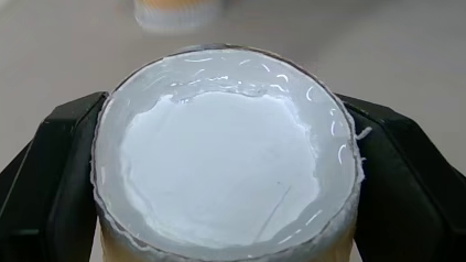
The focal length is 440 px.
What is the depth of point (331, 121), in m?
0.080
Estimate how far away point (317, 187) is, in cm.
7.2
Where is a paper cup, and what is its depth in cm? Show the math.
Position in the image: (227, 175)
Edges: (94, 192), (358, 195)
Apparent size = √((358 − 94)² + (195 − 192)²) = 264 px
True size ≈ 4.4 cm
Distance from the camera = focal length × true size ÷ apparent size = 440 × 4.4 ÷ 264 = 7.3 cm
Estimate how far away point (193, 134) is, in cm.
8.4
